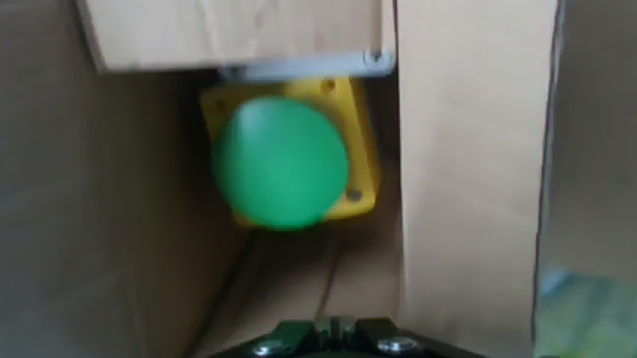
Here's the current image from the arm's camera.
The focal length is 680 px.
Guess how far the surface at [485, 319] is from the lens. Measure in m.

I'd say 0.213 m.

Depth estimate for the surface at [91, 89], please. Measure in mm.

Close to 233 mm.

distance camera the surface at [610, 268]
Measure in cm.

About 38.0 cm from the camera.

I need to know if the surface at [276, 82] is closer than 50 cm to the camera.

Yes

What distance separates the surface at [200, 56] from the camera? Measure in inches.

Roughly 8.6 in from the viewpoint.

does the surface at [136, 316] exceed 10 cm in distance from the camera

Yes

